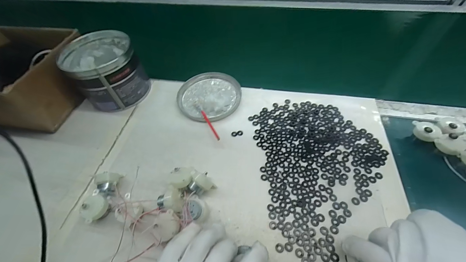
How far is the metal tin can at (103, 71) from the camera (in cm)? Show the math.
Edge pixels: (85, 34), (122, 110)
Actual size ≈ 17.2 cm
Apparent size = √((122 − 85)² + (110 − 34)²) = 85 px
Focal length ≈ 200 px
Depth = focal length × actual size ÷ apparent size = 200 × 17.2 ÷ 85 = 40.5 cm
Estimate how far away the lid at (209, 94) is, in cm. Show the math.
Edge pixels: (176, 97), (241, 97)
Actual size ≈ 13.6 cm
Apparent size = 241 − 176 = 65 px
Depth = focal length × actual size ÷ apparent size = 200 × 13.6 ÷ 65 = 41.8 cm
